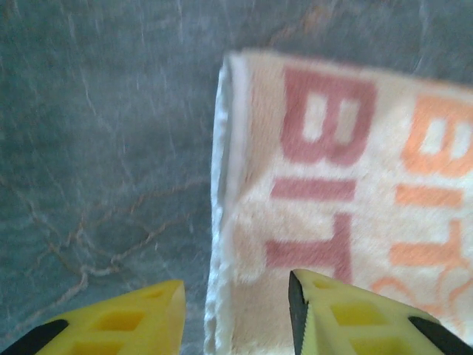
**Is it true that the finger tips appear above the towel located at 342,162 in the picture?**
No.

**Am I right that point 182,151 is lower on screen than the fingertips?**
No.

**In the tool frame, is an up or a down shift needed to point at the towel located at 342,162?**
Up.

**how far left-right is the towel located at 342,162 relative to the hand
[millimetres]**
46 millimetres to the right.

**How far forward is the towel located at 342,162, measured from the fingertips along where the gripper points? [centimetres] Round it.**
5 centimetres.

